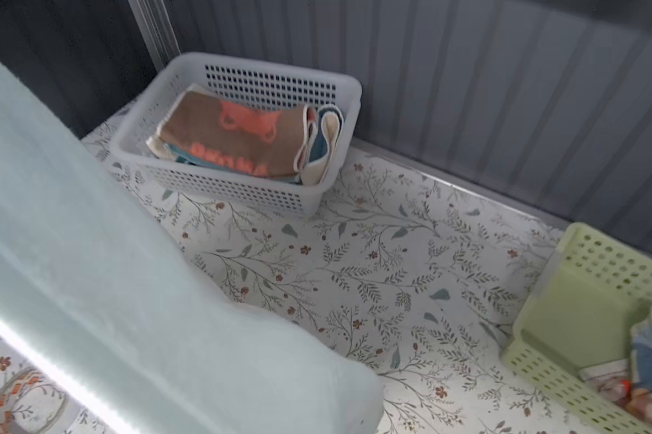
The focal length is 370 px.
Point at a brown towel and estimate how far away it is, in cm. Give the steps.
Pixel: (248, 139)
Edge pixels: (164, 120), (305, 144)
Size in pixels = sqrt((305 - 164)^2 + (144 - 120)^2) = 143 px
True size: about 23.9 cm
Distance from the camera = focal length * true size / size in pixels = 370 * 23.9 / 143 = 61.8 cm
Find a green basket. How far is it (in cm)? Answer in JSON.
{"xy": [602, 284], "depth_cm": 54.7}
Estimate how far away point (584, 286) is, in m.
0.555
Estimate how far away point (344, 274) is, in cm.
56.7
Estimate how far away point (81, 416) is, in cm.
46.0
